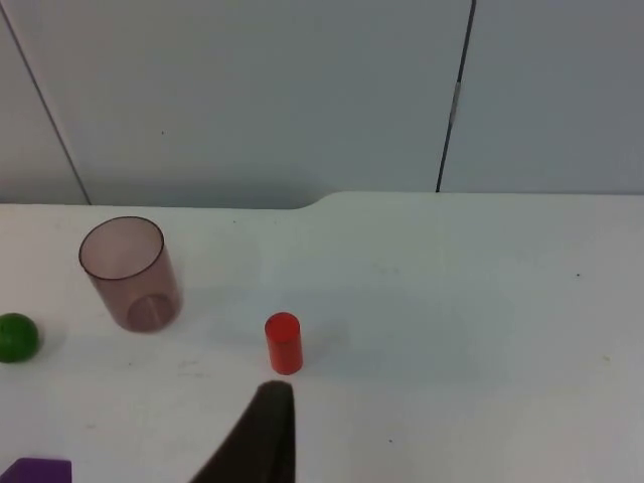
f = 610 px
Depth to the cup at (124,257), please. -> About 556 millimeters
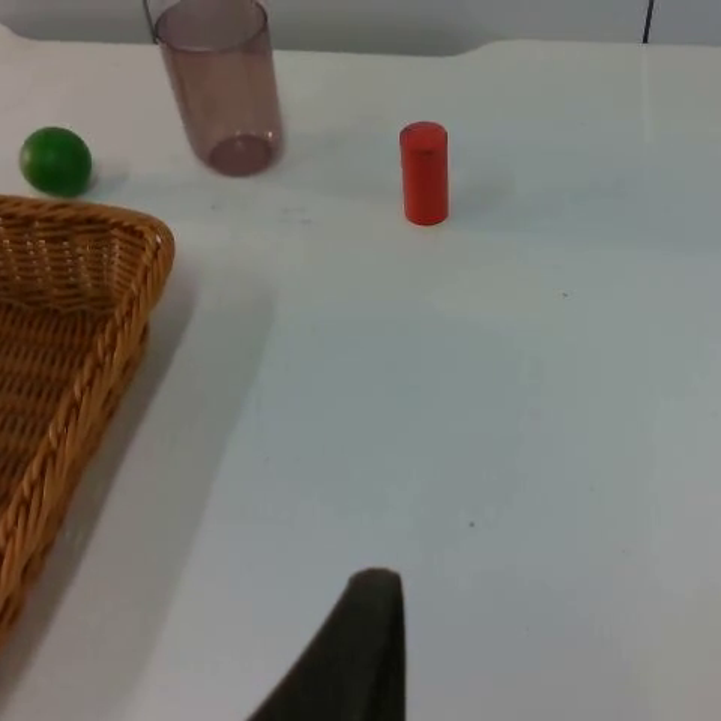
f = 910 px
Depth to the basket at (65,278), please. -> About 527 millimeters
